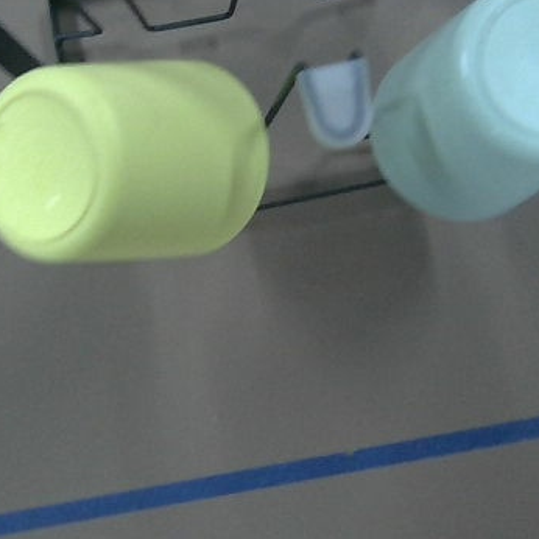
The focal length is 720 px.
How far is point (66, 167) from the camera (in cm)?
21.3
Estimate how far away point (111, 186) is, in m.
0.21
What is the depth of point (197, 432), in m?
0.36
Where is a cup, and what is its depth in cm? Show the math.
Pixel: (106, 161)
Opposite edges: (117, 64), (125, 258)
Size in pixels = √((125 − 117)² + (258 − 64)²) = 194 px
True size ≈ 6.2 cm
Depth = focal length × true size ÷ size in pixels = 720 × 6.2 ÷ 194 = 23.0 cm
